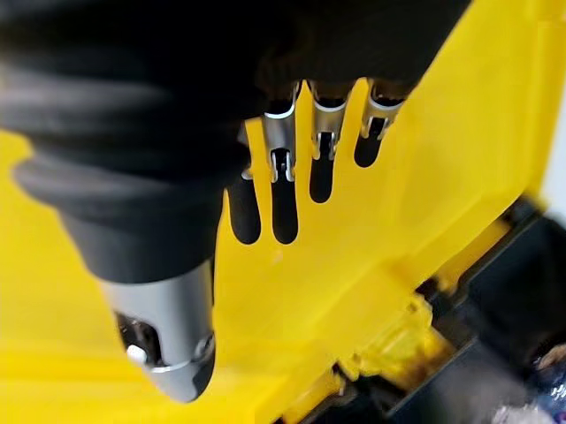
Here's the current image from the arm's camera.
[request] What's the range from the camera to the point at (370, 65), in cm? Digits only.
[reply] 6.5
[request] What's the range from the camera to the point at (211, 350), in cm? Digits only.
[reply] 7.3
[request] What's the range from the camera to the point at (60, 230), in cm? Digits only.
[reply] 13.8
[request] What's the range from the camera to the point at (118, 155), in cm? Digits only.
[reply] 4.5
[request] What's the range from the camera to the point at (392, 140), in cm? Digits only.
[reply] 19.5
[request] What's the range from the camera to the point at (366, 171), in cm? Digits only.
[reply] 19.9
